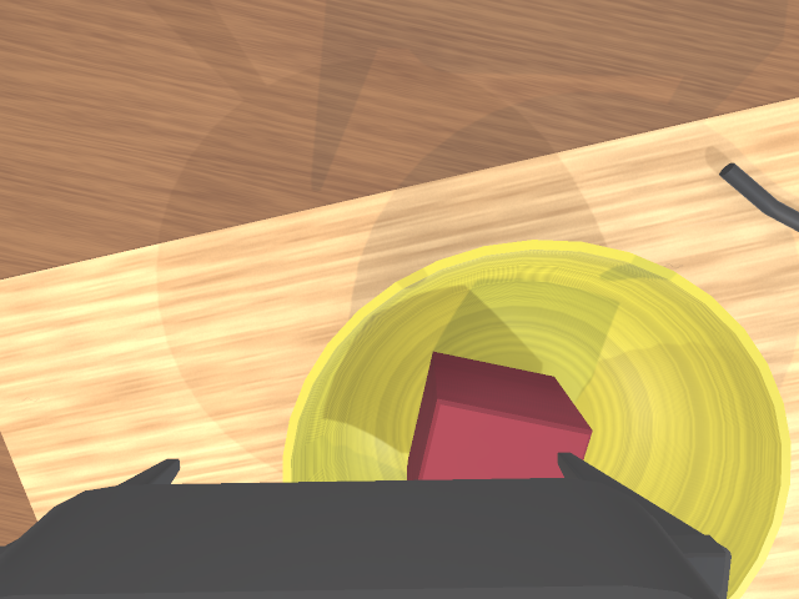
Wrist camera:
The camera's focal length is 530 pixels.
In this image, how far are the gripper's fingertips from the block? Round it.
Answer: Roughly 0.04 m.
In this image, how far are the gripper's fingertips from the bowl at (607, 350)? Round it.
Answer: Roughly 0.11 m.
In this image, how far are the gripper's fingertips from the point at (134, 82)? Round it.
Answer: Roughly 0.17 m.
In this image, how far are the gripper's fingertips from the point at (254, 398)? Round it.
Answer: Roughly 0.09 m.
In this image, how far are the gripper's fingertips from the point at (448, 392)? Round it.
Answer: Roughly 0.04 m.
